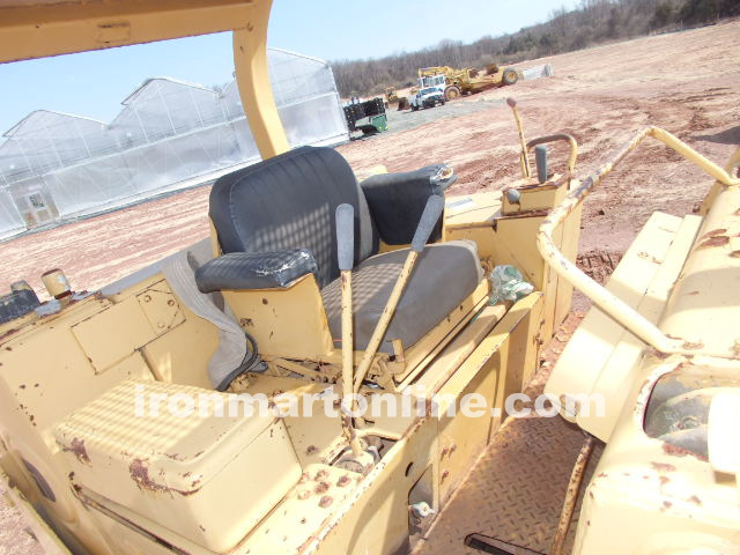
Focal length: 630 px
Any idea how wide the black lever grip @ (345,236) is? No need to be exact. 4 cm wide.
Tell me the actual length of the black vinyl seat. No need to be exact. Roughly 89 cm.
Which is bigger, really: the control lever @ (347,311) or the black lever grip @ (345,236)? The control lever is bigger.
If I drew a straight line from the control lever @ (347,311) to the black lever grip @ (345,236), how long would it be? No need to be exact. They're about 20 cm apart.
How much distance separates the camera from the control lever @ (347,311)? No need to be exact. The camera is 155 cm from the control lever @ (347,311).
